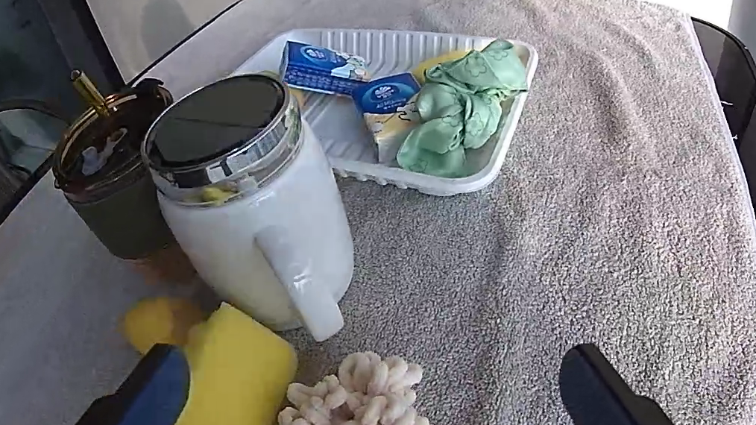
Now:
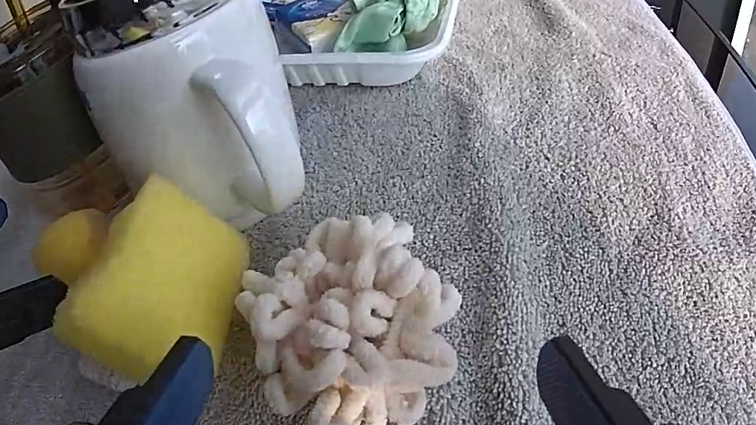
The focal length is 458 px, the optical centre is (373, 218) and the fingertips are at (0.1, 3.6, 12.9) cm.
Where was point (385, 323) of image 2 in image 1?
out of view
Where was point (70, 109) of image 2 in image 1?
[153, 214]
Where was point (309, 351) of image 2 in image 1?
out of view
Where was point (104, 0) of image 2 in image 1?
[184, 168]
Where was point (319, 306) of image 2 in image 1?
out of view
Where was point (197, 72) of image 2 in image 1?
[259, 234]
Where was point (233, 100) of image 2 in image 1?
[285, 267]
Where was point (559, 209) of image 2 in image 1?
[558, 356]
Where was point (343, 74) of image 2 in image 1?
[401, 185]
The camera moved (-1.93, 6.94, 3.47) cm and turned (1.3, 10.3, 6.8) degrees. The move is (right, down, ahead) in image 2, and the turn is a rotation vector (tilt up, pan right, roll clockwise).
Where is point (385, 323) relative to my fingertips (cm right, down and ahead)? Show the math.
Match in image 1: out of view, so can't triangulate
Depth by eye ≈ 12.8 cm
Right of the camera = (x − centre x) × depth ÷ focal length = (385 − 373) × 12.8 ÷ 458 = 0.3 cm
Down from the camera = (y − centre y) × depth ÷ focal length = (323 − 218) × 12.8 ÷ 458 = 2.9 cm
From the fingertips = (right, down, depth) − fingertips = (0.3, 2.9, 12.8) − (0.1, 3.6, 12.9) = (0.2, -0.7, -0.1) cm
Would the fingertips close on that exact spot? yes
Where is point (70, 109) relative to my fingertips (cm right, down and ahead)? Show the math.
Match in image 1: (153, 214)
Lens distortion: too large to triangulate
Depth by eye ≈ 17.5 cm
Right of the camera ≈ -14.1 cm
Down from the camera ≈ -5.1 cm
From the fingertips = (right, down, depth) − fingertips = (-14.1, -5.1, 17.5) − (0.1, 3.6, 12.9) = (-14.2, -8.7, 4.6) cm
Would the fingertips close on that exact spot? no
